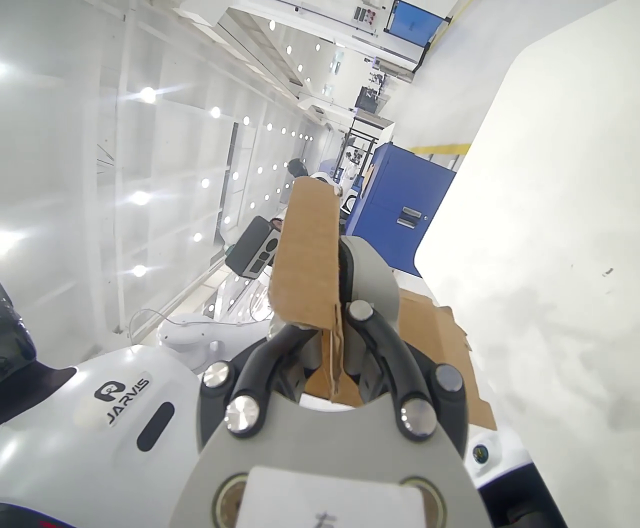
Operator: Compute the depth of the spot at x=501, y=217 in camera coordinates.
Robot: about 43.8 cm
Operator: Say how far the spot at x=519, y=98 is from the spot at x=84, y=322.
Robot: about 496.1 cm
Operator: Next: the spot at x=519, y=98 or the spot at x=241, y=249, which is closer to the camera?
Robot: the spot at x=241, y=249
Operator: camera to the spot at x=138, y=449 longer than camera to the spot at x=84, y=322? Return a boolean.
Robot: false
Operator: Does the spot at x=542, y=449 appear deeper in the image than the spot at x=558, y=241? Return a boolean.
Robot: false
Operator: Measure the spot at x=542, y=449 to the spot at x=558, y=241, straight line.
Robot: about 25.5 cm
